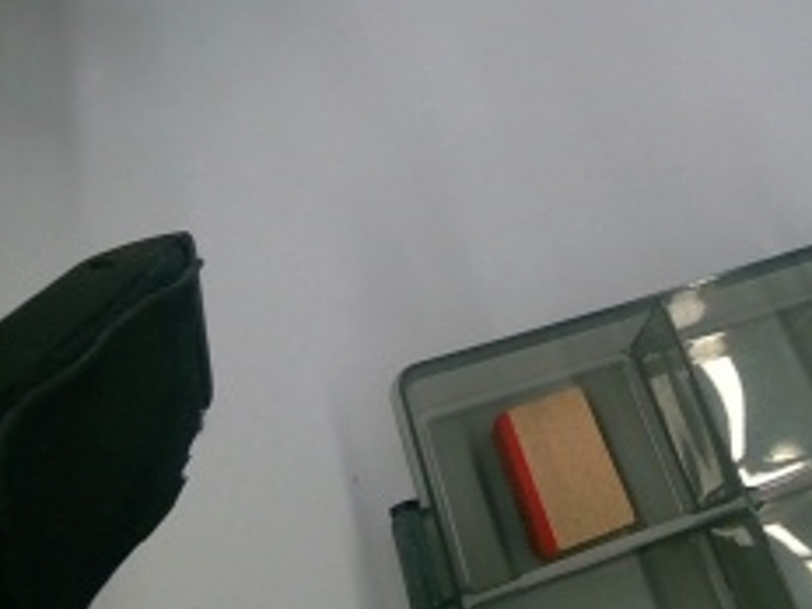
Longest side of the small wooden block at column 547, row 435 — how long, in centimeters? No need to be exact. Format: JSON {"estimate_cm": 3}
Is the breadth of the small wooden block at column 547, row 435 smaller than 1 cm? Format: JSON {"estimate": false}
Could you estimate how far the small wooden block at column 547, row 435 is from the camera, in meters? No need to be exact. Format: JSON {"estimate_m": 0.19}
